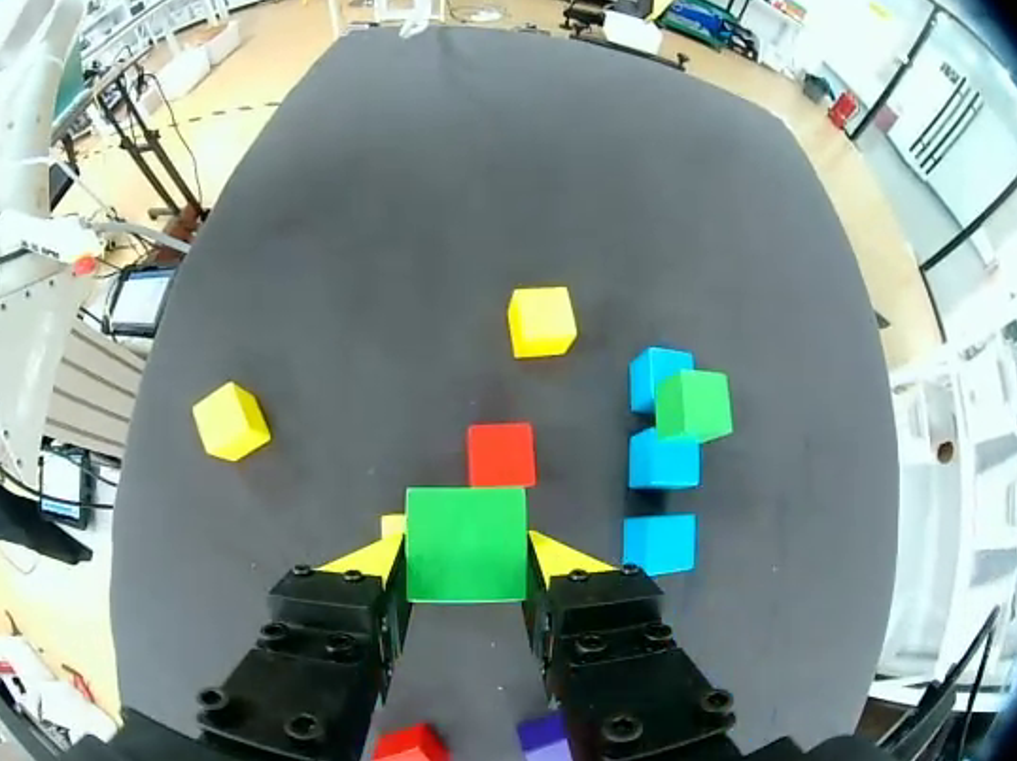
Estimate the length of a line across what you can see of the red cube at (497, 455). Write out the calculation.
True size ~ 3.1 cm
Edges: (467, 455), (534, 455)
Size in pixels = 534 - 467 = 67 px
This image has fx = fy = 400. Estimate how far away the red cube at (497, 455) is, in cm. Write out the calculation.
Distance = focal length * true size / size in pixels = 400 * 3.1 / 67 = 18.5 cm
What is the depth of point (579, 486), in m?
0.209
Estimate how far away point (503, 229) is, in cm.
25.7
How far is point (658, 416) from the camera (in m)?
0.190
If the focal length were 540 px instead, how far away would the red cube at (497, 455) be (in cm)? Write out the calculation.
Distance = focal length * true size / size in pixels = 540 * 3.1 / 67 = 25.0 cm
